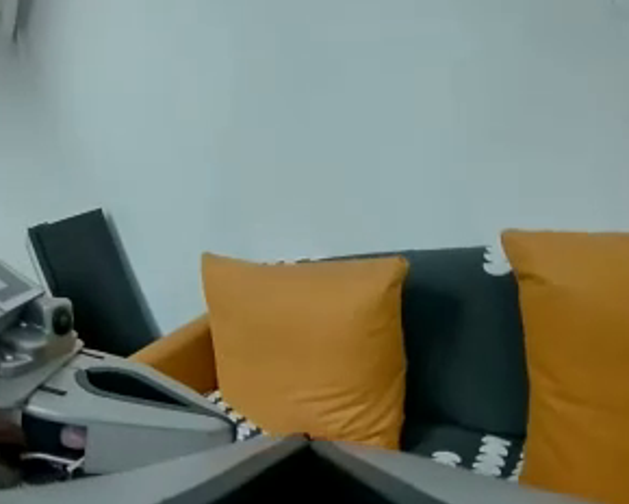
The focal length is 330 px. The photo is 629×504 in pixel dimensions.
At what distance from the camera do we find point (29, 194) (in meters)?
1.841

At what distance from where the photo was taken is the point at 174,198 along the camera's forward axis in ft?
3.333

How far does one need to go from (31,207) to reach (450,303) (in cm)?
262.1

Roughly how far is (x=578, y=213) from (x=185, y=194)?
3.218 ft

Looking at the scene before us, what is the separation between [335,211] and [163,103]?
2.211 ft

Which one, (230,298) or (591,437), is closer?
(591,437)

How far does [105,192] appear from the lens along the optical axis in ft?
4.470

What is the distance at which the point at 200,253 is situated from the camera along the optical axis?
3.327ft

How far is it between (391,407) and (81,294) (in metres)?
1.574

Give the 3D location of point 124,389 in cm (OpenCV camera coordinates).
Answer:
(-10.1, 7.3, 15.1)

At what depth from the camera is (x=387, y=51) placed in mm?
483

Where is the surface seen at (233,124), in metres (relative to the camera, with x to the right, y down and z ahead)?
(-0.199, -0.314, 0.765)

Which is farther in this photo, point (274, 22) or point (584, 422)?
point (274, 22)

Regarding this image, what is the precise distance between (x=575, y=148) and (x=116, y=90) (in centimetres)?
139.2

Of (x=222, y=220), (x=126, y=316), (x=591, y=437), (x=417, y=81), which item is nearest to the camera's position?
(x=591, y=437)

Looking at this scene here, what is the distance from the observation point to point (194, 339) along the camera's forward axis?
0.811 metres

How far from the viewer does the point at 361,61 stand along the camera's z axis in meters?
0.518

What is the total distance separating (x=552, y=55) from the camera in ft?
1.127

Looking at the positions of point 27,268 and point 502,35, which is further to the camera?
point 27,268

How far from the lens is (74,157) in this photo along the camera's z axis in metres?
1.517

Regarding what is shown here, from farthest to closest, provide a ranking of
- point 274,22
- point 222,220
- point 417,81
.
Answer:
point 222,220
point 274,22
point 417,81

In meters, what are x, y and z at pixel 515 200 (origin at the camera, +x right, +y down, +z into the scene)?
(0.300, -0.078, 0.445)

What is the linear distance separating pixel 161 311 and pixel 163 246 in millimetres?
385
